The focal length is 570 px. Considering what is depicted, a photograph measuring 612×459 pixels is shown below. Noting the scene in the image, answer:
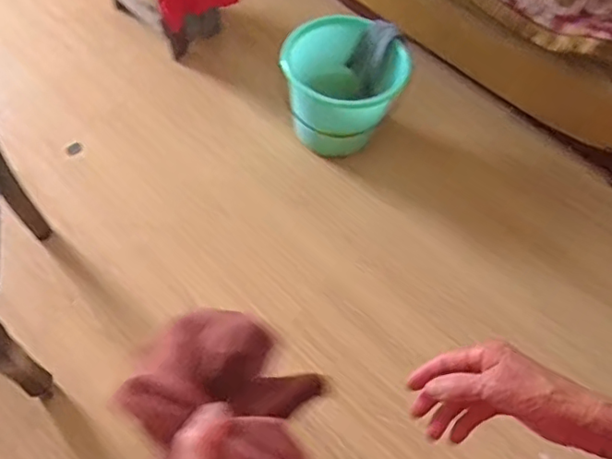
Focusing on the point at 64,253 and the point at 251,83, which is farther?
the point at 251,83

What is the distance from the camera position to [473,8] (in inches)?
54.95

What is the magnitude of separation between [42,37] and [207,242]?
90.6 centimetres

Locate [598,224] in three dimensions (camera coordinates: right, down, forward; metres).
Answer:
(0.772, -0.013, 1.524)

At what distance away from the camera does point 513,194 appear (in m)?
1.523

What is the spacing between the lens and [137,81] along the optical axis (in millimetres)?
1663

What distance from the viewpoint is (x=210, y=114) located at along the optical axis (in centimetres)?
161.3

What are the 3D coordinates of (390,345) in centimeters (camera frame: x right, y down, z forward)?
(19.4, 26.6, 131.7)

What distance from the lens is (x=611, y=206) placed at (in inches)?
60.68

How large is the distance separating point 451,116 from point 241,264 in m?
0.742

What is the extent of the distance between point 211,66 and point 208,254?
596mm

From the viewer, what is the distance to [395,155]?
1.562 m

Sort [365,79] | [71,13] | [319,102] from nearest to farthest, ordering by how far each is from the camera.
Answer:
1. [319,102]
2. [365,79]
3. [71,13]

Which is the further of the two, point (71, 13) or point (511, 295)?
point (71, 13)

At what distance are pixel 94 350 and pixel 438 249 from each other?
2.823 feet

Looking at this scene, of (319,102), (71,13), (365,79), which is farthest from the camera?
(71,13)

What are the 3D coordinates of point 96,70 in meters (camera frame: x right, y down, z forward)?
(-0.630, -0.477, 1.677)

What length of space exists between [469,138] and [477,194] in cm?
18.1

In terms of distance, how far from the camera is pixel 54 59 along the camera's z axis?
5.575 feet

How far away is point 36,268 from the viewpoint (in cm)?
133.1

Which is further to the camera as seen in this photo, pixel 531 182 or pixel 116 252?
pixel 531 182

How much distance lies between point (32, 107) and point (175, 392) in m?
1.402

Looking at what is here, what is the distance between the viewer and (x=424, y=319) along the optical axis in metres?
1.377
